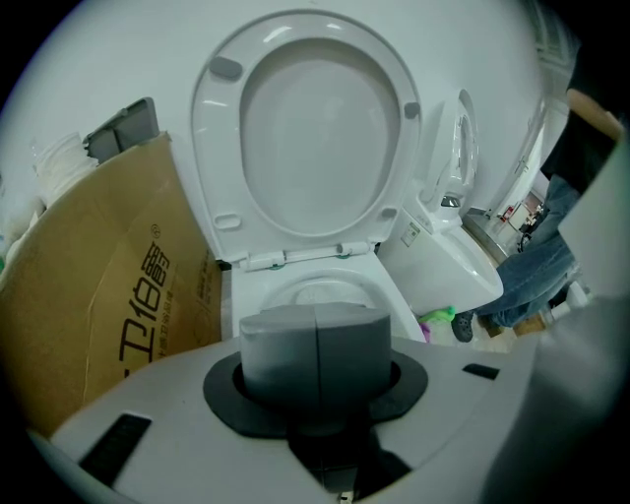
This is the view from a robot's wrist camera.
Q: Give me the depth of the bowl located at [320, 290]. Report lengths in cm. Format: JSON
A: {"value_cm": 38.6}
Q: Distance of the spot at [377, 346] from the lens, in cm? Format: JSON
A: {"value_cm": 5.5}
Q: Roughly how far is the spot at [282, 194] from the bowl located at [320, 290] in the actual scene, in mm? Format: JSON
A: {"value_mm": 263}
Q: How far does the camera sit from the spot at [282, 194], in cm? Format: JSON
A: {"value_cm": 21.2}
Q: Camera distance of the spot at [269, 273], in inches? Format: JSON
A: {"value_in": 11.9}
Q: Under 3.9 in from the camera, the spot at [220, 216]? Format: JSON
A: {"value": false}
